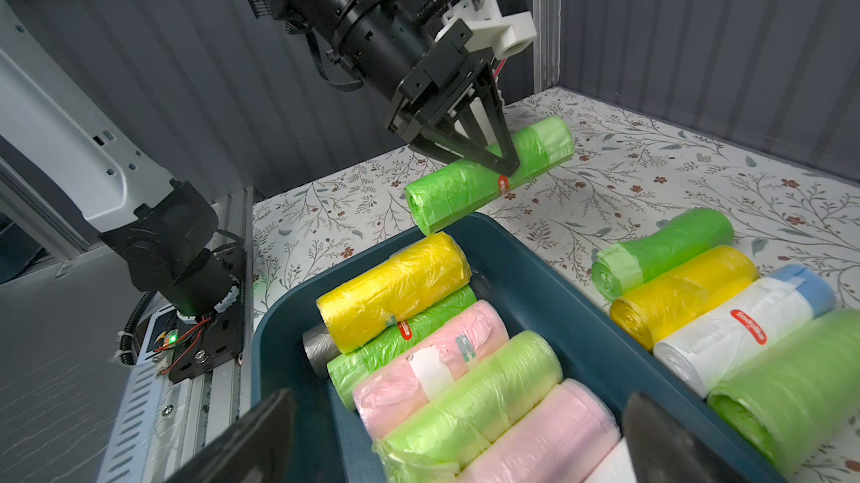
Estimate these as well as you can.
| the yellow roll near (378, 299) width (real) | 5.1cm. |
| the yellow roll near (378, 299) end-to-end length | 12.8cm. |
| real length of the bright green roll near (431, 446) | 14.0cm. |
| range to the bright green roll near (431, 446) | 21.4cm. |
